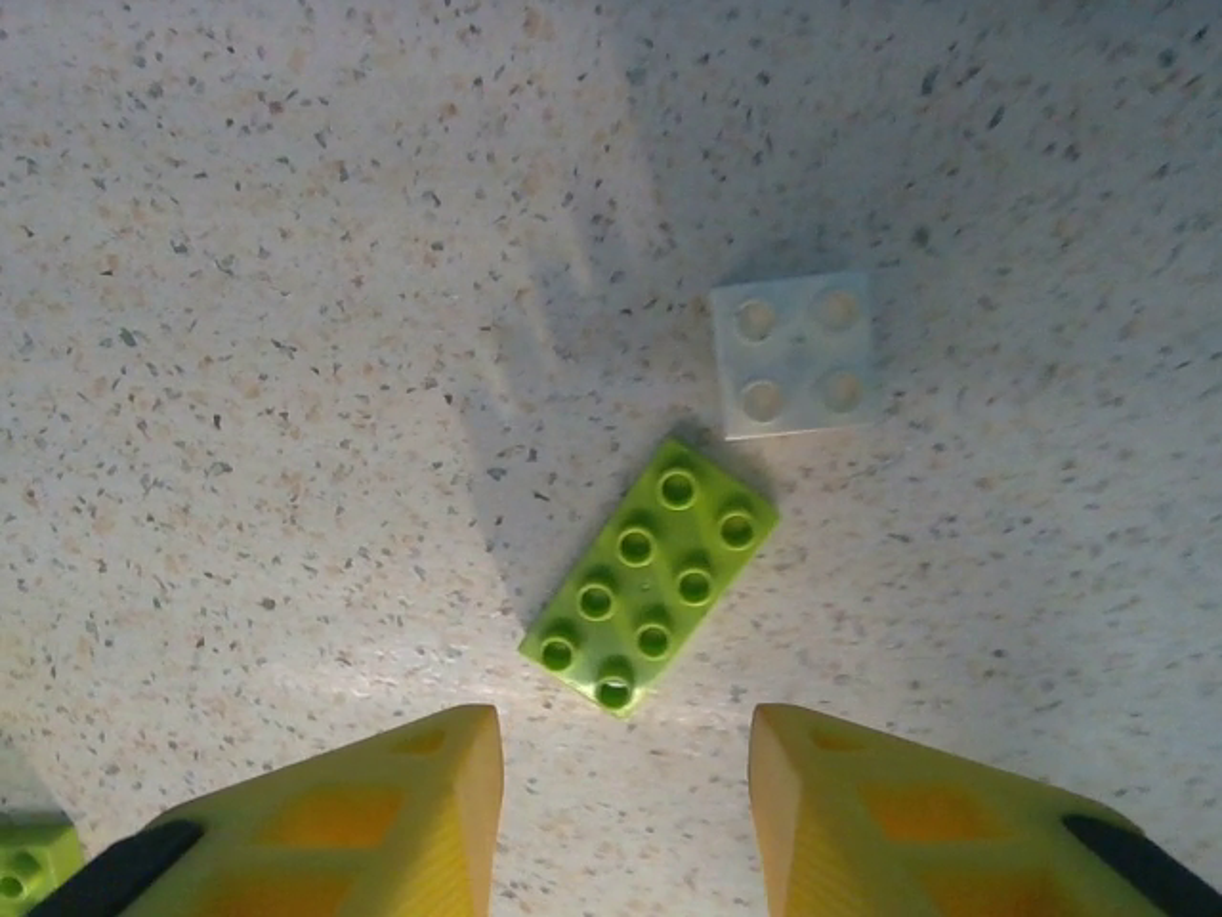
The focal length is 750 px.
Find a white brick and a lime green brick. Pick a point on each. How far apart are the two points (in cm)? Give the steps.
White brick: pixel (797, 348), depth ≈ 15.1 cm
Lime green brick: pixel (650, 575), depth ≈ 17.2 cm
Gap across the image ≈ 5.7 cm
Depth gap = 17.2 − 15.1 = 2.1 cm
Total distance = √(gap across the image² + depth gap²) = √(5.7² + 2.1²) = 6.1 cm
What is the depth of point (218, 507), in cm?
18.9
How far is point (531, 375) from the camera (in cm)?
17.6
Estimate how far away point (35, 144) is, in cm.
17.6
